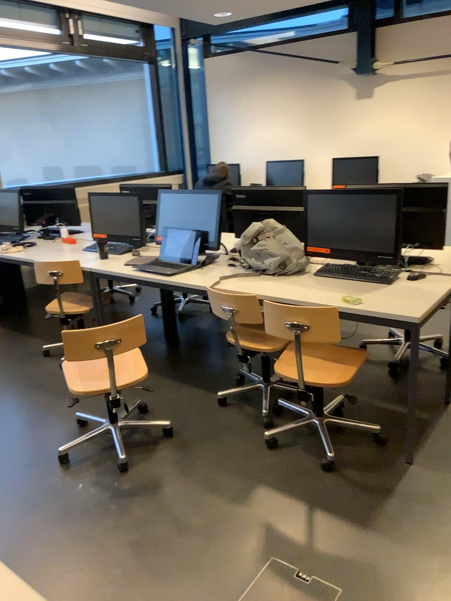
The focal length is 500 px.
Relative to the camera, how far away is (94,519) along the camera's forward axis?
6.91 feet

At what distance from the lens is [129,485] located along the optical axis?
7.56ft

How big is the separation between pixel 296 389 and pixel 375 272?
0.83m

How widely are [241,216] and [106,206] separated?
115cm

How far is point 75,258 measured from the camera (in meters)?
3.69

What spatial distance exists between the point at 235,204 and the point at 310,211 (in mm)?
813

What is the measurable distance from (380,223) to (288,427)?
1172 mm

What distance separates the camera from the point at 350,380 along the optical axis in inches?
121

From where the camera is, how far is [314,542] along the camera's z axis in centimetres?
191

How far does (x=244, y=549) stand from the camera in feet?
6.24

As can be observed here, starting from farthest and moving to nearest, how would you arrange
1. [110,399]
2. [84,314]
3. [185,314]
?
1. [185,314]
2. [84,314]
3. [110,399]

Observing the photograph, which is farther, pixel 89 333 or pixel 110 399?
pixel 110 399

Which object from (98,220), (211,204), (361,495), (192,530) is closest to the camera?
(192,530)

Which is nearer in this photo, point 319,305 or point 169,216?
point 319,305

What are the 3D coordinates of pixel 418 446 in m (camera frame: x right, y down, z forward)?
(0.95, 0.75, 2.46)

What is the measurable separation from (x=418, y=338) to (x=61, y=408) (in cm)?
218

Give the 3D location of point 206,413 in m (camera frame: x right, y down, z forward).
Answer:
(-0.10, 0.69, 2.89)

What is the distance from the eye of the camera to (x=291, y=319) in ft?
7.36

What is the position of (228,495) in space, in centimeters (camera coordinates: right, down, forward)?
(1, 89, 220)

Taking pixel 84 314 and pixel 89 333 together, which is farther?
pixel 84 314

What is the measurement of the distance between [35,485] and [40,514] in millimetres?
217

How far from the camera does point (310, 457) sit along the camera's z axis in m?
2.42

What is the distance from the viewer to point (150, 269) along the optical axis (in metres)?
3.31
